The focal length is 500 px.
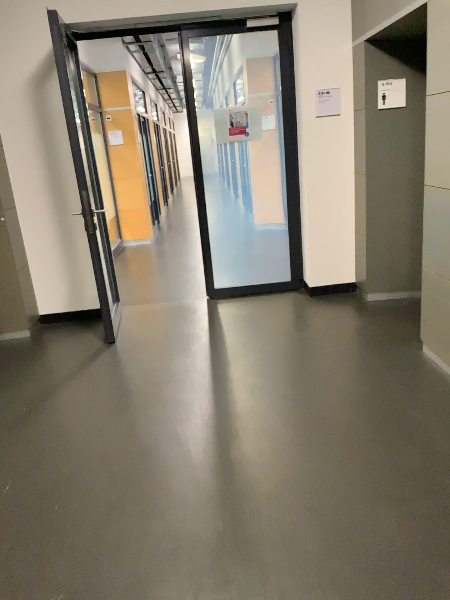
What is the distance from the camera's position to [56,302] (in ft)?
15.0

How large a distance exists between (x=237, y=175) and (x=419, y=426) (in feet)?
9.50

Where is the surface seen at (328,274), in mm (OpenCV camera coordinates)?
(989, -182, 4715)

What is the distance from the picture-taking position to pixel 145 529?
6.53ft

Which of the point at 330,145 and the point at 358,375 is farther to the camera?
the point at 330,145

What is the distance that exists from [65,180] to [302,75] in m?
2.18

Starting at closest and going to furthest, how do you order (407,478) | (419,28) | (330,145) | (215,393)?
(407,478) < (215,393) < (419,28) < (330,145)

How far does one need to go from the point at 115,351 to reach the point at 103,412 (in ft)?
3.07

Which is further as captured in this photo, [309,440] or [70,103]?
[70,103]

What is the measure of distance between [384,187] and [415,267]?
769 millimetres

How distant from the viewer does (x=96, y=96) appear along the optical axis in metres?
4.32

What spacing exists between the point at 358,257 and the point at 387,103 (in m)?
1.30

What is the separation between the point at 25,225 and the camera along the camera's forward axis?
432cm

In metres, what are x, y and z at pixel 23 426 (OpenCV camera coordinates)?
(-1.15, 0.76, 2.85)

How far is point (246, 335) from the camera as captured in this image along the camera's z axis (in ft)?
12.8

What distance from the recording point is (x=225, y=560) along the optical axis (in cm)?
181

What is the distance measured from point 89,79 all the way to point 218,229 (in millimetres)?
1746

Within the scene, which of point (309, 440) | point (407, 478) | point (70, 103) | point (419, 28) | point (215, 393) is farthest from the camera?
point (70, 103)

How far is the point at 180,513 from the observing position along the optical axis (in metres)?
2.06

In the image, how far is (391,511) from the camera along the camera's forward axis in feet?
6.44

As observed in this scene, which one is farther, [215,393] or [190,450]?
[215,393]

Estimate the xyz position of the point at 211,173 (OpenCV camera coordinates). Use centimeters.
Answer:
(-12, -112, 464)

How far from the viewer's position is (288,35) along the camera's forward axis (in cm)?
413
